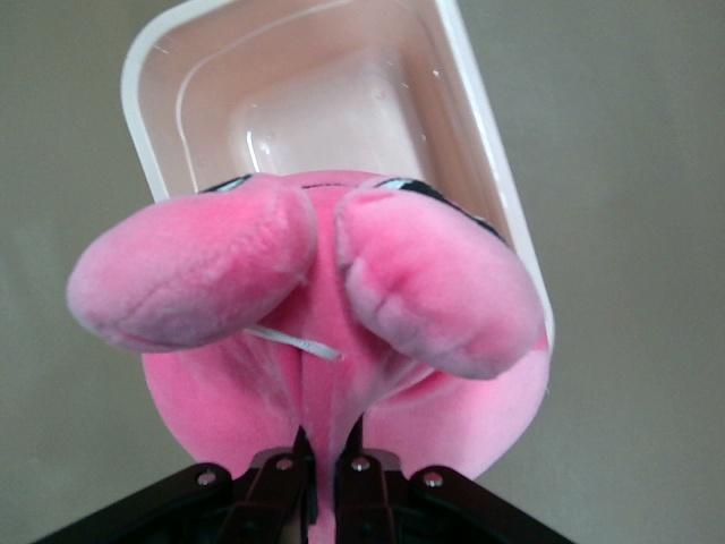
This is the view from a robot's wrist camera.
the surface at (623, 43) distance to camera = 16 in
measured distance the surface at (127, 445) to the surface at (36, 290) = 8 in
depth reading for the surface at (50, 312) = 19 in
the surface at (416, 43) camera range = 15 in
